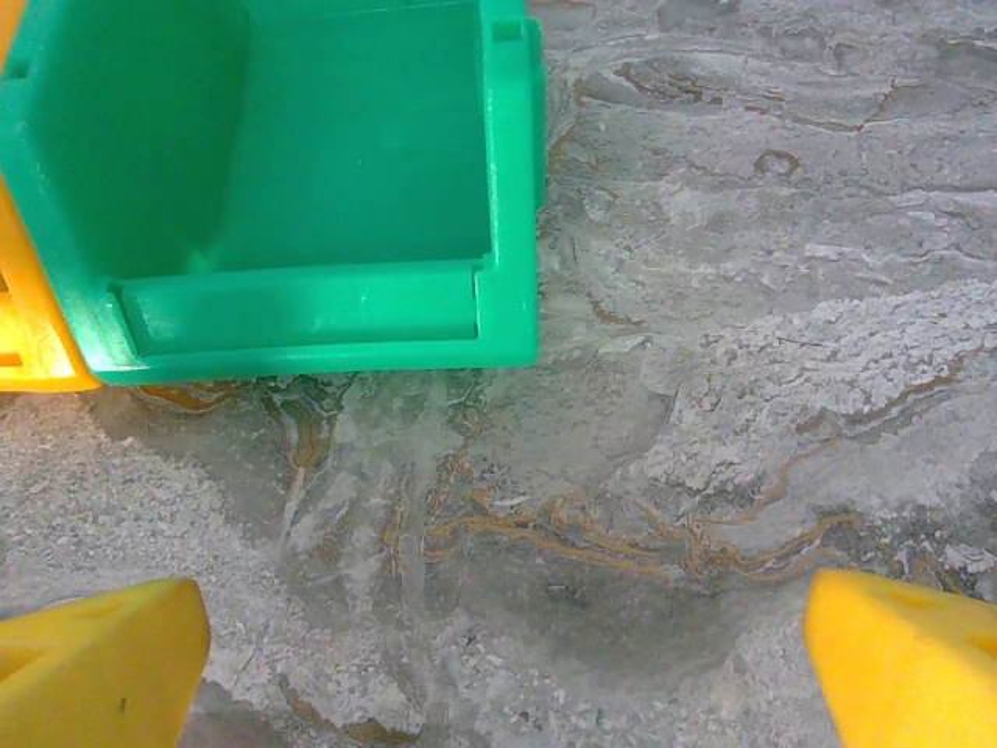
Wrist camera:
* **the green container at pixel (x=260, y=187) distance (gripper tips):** 18.5 cm
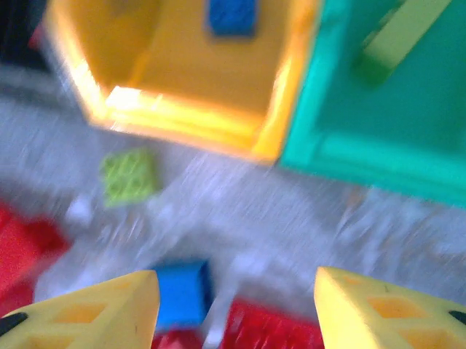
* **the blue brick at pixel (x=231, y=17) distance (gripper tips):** 16.0 cm
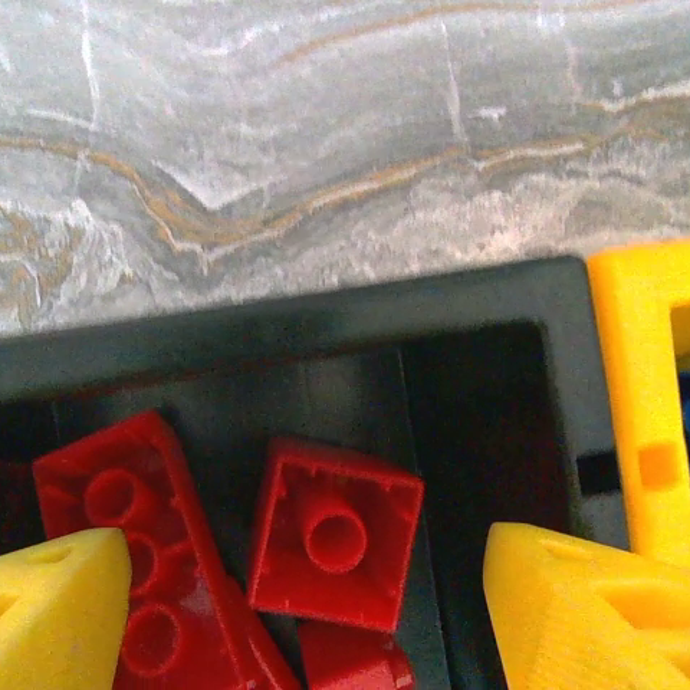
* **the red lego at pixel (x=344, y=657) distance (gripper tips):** 5.5 cm
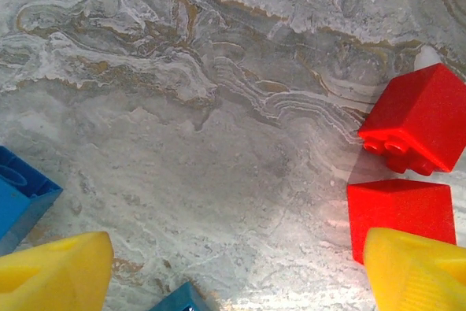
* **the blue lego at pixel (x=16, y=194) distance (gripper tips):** 7.5 cm
